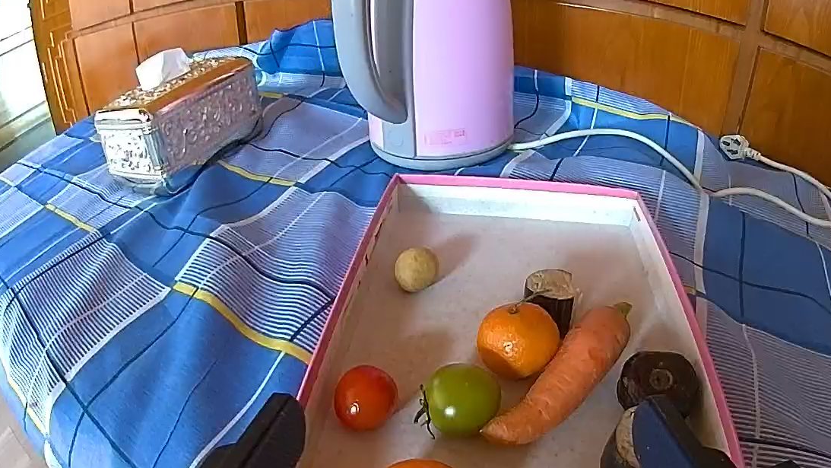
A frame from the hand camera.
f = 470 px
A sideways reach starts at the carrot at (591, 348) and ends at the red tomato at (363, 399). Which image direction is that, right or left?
left

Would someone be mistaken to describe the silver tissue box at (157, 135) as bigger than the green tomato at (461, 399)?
no

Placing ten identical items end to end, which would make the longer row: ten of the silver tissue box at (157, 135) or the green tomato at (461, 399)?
the silver tissue box

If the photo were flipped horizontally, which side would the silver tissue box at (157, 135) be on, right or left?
right

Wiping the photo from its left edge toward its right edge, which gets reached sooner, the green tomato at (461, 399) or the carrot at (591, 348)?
the green tomato

